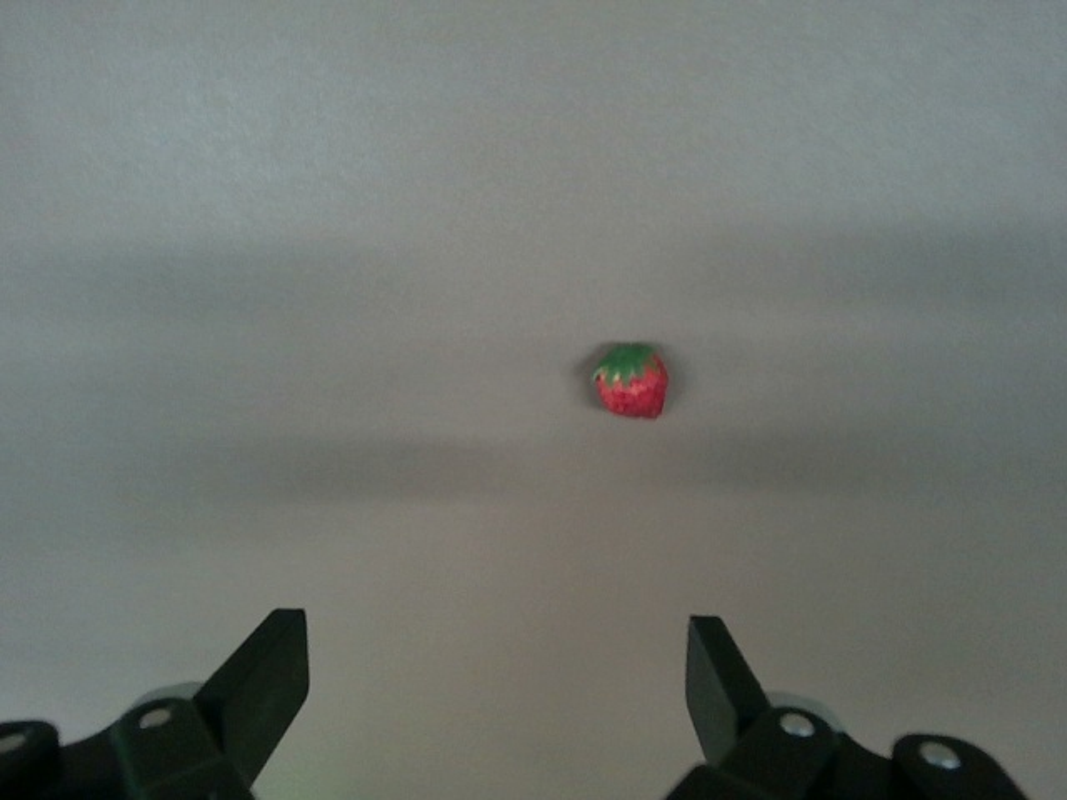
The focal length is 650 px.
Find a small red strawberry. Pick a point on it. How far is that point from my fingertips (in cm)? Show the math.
Where the fingertips would meet: at (498, 651), depth ≈ 16.4 cm
Small red strawberry: at (631, 374), depth ≈ 27.5 cm
Forward = object depth - fingertip depth = 27.5 - 16.4 = 11.1 cm
Right of the fingertips ≈ 5.0 cm
Down from the fingertips ≈ -7.6 cm
Straight-line distance = √(forward² + right² + down²) = √(11.1² + 5.0² + (-7.6)²) = 14.4 cm
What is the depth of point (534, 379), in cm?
29.9
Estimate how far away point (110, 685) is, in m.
0.376
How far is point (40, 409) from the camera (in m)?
0.320
